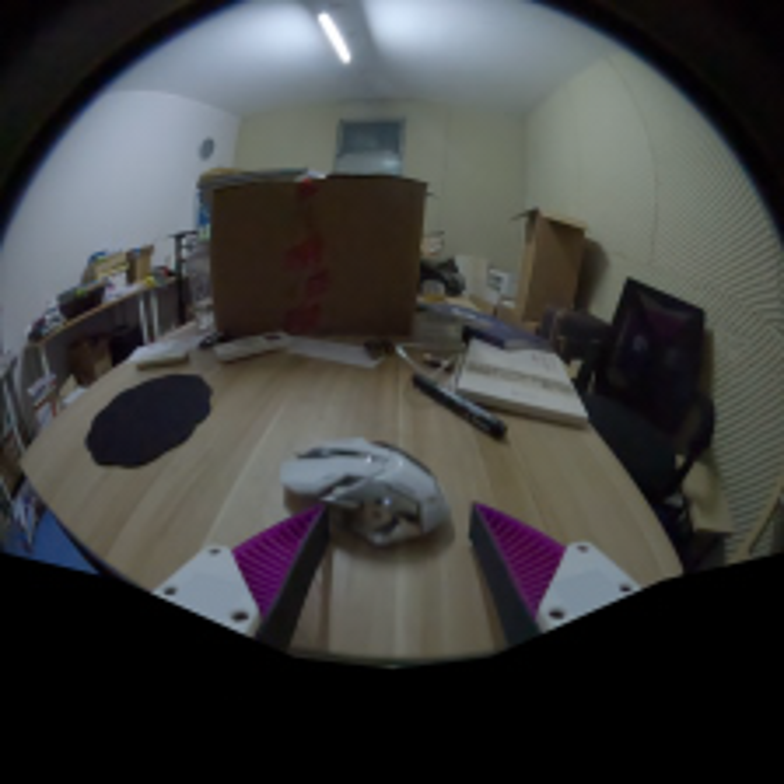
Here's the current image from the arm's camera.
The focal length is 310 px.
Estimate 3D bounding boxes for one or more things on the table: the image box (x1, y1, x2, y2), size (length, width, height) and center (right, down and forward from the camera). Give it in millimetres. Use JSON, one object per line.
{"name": "white computer mouse", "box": [280, 438, 452, 546], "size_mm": [120, 55, 41], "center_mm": [-21, 67, 206]}

